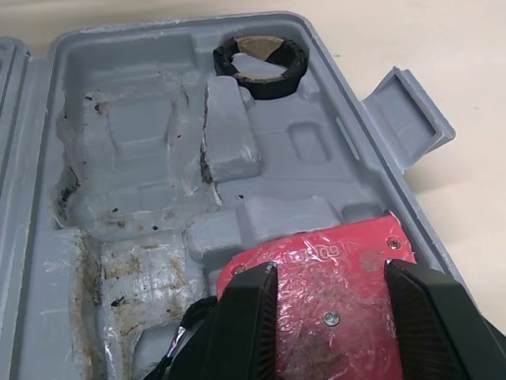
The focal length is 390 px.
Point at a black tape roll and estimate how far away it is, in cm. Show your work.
Location: (274, 49)
Opposite edges: (216, 67), (306, 67)
Size in pixels = 306 - 216 = 90 px
Actual size ~ 4.3 cm
Distance = focal length * actual size / size in pixels = 390 * 4.3 / 90 = 18.6 cm
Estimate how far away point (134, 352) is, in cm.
11.1
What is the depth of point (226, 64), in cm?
18.1
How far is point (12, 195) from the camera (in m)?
0.126
